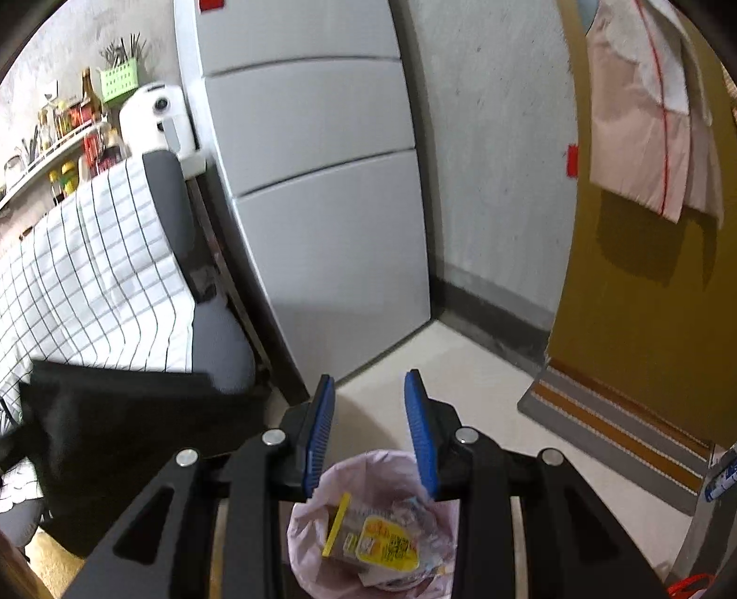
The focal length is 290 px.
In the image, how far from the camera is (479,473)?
0.197 feet

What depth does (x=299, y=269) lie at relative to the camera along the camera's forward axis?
64.7 centimetres

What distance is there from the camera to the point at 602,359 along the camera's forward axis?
1.845 ft

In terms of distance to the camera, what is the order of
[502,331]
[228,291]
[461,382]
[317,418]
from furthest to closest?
[502,331]
[461,382]
[228,291]
[317,418]

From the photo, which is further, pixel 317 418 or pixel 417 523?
pixel 417 523

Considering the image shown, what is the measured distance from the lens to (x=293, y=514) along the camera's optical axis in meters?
0.314

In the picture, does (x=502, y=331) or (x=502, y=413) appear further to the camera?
(x=502, y=331)

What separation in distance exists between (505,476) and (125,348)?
63.7cm

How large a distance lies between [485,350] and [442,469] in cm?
91.8

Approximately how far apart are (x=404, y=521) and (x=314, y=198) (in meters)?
0.671

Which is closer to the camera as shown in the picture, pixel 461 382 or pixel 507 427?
pixel 507 427

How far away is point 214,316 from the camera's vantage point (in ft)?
1.426

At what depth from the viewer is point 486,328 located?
3.082 ft

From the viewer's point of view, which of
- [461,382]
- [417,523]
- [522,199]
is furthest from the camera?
[461,382]

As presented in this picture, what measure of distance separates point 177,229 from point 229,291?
0.871 ft

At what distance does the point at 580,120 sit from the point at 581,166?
97 mm

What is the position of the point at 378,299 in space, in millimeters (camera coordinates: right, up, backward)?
(29, 1, -838)

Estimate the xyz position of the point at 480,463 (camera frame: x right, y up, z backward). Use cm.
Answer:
(3.0, -4.3, -6.3)

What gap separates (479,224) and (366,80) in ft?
1.660

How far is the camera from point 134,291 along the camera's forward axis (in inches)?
17.64

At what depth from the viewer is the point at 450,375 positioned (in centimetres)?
83.9

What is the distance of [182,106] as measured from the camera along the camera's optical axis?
1.957 ft

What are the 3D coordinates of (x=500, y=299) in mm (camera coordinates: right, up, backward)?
(412, 4, -839)
